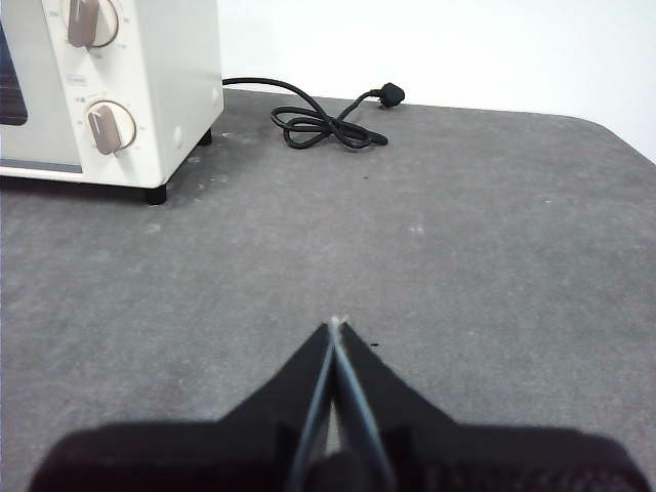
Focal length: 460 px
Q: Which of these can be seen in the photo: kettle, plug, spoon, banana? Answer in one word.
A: Plug
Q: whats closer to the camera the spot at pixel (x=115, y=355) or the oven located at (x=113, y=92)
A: spot at pixel (x=115, y=355)
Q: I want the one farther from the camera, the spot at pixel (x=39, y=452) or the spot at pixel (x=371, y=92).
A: spot at pixel (x=371, y=92)
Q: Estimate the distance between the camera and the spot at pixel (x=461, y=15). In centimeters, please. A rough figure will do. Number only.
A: 66
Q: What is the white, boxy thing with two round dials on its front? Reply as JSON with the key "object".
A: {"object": "toaster oven"}
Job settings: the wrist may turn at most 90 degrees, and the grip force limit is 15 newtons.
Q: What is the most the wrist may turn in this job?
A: The wrist may turn at most 90 degrees.
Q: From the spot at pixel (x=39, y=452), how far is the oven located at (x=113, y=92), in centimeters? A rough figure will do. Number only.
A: 24
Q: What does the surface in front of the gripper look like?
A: A plain, mottled grey surface
